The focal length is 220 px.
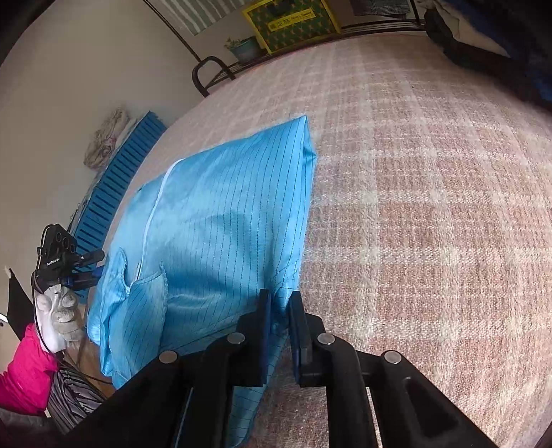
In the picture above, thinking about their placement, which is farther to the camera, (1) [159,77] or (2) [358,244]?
(1) [159,77]

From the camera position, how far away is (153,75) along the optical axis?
134.4 cm

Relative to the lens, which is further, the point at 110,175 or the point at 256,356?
the point at 110,175

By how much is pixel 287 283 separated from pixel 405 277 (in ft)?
0.26

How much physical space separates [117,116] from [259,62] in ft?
5.69

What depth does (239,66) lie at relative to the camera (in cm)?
92.1

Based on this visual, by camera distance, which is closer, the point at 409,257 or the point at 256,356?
the point at 256,356

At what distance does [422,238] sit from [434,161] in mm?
77

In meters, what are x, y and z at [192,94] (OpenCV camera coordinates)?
(-0.714, -1.132, 1.546)

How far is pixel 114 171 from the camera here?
1.48m

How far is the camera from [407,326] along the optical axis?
0.354 feet

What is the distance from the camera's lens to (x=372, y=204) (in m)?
0.16

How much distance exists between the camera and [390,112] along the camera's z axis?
203 mm

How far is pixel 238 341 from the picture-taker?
7.2 centimetres

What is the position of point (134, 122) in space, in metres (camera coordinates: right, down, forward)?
(-1.453, -1.076, 1.743)

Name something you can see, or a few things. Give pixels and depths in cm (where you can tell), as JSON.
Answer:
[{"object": "blue slatted crate", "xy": [118, 184], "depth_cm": 151.5}, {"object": "garment", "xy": [217, 219]}]

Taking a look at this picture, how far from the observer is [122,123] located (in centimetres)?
167.0

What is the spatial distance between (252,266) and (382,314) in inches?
3.62
